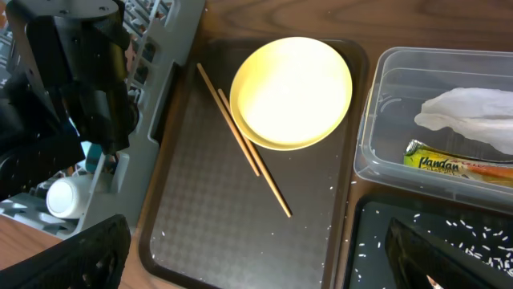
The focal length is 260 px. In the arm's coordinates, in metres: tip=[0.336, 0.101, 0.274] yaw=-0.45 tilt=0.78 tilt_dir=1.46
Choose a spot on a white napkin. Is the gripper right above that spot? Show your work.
White napkin: pixel (473, 111)
Going straight down, the gripper lands at: (319, 227)
Error right in the picture ≈ 0.186 m
Error up in the picture ≈ 0.131 m
Picture right, in the arm's axes = (cos(yaw), sin(yaw)) = (cos(-0.45), sin(-0.45)) = (0.900, -0.435)
Picture up, in the arm's axes = (-sin(yaw), cos(yaw)) = (0.435, 0.900)
Move = error right × picture right + error up × picture up = 0.186 × (0.900, -0.435) + 0.131 × (0.435, 0.900) = (0.224, 0.037) m
Goal = tip + move = (0.336, 0.101) + (0.224, 0.037) = (0.560, 0.138) m
Distance to move = √(0.224² + 0.037²) = 0.227 m
Lined up (within 0.02 m)? 0.227 ≥ 0.02, so no
